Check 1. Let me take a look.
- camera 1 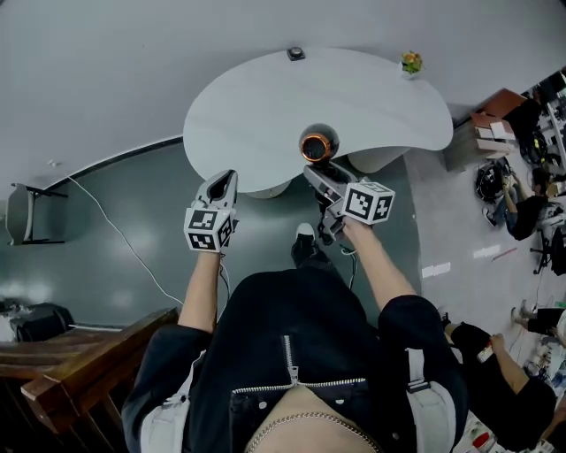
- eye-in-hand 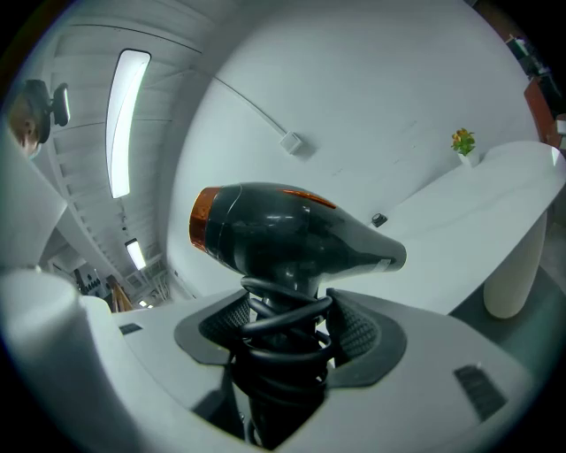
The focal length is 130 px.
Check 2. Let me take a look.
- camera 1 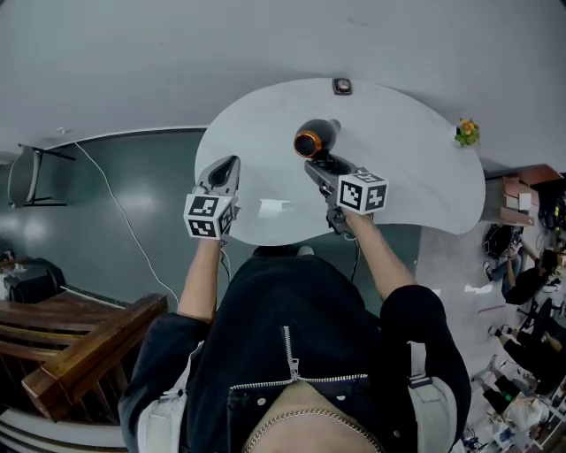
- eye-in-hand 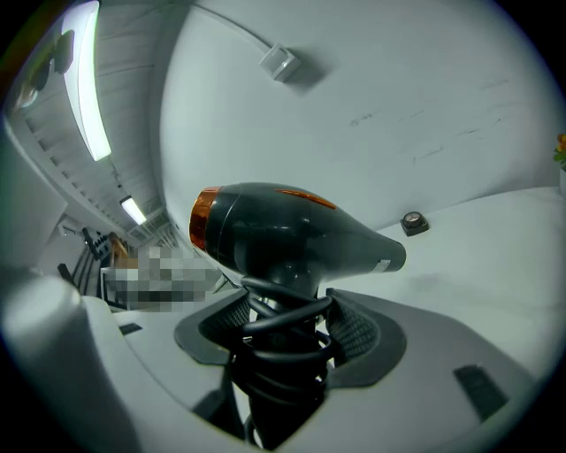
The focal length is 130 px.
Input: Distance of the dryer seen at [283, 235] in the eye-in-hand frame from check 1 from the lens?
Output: 8.8 cm
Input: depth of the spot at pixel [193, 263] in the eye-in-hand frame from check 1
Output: 169.1 cm
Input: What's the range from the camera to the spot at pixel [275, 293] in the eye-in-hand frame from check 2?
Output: 9.0 cm
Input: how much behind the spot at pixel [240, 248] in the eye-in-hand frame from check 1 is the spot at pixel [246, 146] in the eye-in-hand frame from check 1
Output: 60.5 cm
